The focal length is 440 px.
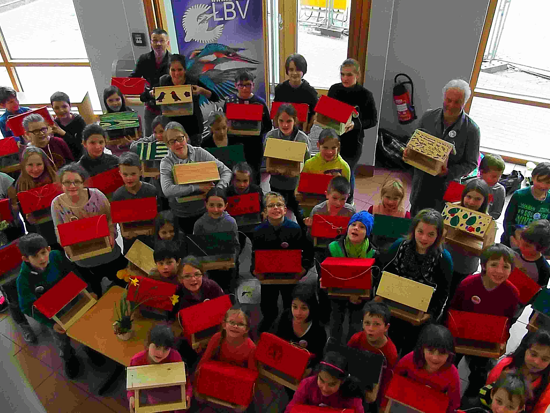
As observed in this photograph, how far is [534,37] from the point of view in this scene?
23.2ft

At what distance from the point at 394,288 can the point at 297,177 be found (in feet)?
4.75

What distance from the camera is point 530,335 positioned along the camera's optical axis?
90.3 inches

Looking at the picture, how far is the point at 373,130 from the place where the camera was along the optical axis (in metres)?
4.96

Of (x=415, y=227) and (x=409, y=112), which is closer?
(x=415, y=227)

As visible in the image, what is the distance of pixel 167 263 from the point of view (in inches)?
109

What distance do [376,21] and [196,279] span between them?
326cm

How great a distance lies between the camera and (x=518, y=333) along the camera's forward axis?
3.31 metres

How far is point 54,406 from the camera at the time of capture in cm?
290

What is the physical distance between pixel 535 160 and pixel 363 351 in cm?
425

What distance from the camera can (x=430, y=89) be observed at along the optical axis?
487 cm

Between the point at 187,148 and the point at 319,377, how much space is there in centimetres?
201

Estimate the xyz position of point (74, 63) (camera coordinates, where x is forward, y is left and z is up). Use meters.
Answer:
(6.24, 2.88, 2.05)

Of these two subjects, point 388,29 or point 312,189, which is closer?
point 312,189

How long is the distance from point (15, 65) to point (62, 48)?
2.09 metres

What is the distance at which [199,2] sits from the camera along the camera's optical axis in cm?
491

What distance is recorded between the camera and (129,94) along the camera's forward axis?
176 inches

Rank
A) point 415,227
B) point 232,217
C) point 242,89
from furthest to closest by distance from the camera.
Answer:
point 242,89 > point 232,217 > point 415,227

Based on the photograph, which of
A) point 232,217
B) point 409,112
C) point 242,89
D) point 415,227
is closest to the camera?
point 415,227

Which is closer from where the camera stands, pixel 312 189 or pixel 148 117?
pixel 312 189

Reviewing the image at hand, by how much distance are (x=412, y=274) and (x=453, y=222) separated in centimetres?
53

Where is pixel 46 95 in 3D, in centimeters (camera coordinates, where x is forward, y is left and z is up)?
(622, 326, 159)

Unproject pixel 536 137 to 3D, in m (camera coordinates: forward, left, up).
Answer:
(6.06, -3.64, 0.96)
